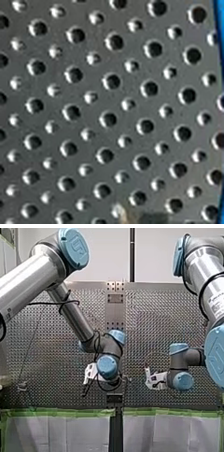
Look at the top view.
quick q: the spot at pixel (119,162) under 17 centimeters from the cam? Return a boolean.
False
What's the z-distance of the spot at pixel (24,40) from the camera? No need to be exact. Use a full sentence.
As far as I can tell, the spot at pixel (24,40) is 34 centimeters from the camera.
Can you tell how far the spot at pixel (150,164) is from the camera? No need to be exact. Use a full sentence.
The camera's distance to the spot at pixel (150,164) comes out to 33 centimeters.
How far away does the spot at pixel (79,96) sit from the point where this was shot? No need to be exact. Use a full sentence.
The range from the camera to the spot at pixel (79,96) is 33 centimeters.
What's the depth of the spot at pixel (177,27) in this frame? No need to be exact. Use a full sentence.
The camera sees the spot at pixel (177,27) at a depth of 31 centimeters.
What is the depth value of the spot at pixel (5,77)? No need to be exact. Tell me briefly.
The depth at the spot at pixel (5,77) is 34 centimeters.
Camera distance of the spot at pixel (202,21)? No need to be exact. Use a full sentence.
The camera sees the spot at pixel (202,21) at a depth of 31 centimeters.
